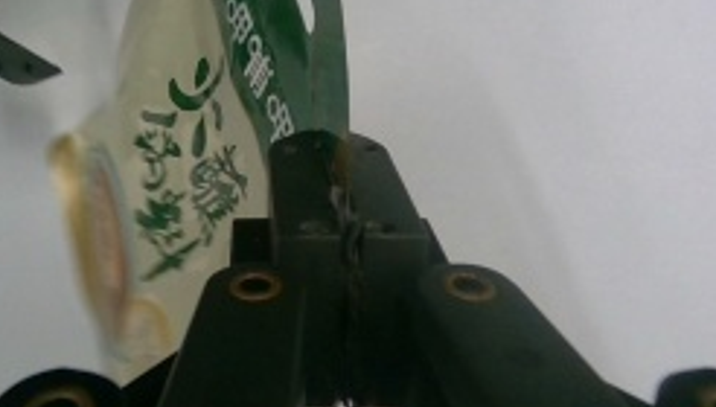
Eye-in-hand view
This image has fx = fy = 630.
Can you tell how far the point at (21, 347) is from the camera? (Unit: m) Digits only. 0.221
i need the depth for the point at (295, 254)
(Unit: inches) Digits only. 3.3
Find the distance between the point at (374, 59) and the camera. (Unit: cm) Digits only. 27.6
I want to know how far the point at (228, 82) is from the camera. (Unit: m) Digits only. 0.152
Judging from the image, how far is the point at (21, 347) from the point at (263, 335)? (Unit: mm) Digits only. 196
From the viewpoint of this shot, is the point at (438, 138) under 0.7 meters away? yes
